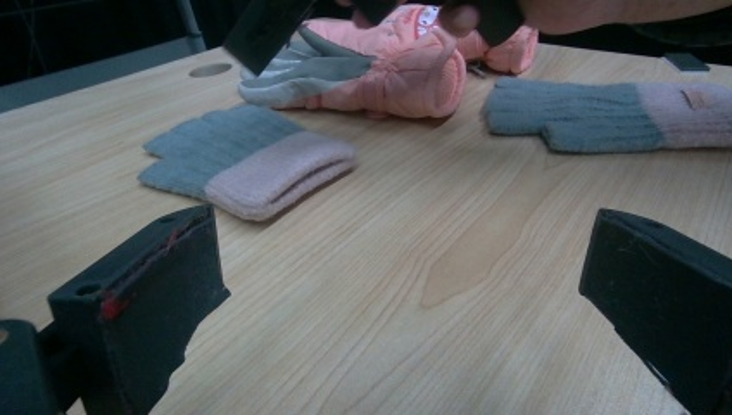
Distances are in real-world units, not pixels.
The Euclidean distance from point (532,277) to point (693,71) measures 11.7 inches.
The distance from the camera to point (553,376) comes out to 5.1 inches.
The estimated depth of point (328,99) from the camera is 11.7 inches.
